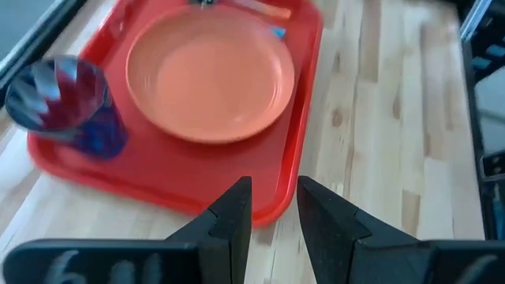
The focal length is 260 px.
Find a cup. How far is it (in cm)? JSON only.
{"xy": [60, 105], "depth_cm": 29.7}
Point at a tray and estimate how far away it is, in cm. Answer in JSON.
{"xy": [169, 172], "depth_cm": 34.9}
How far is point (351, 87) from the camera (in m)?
0.461
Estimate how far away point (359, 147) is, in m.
0.413
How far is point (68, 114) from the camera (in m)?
0.314
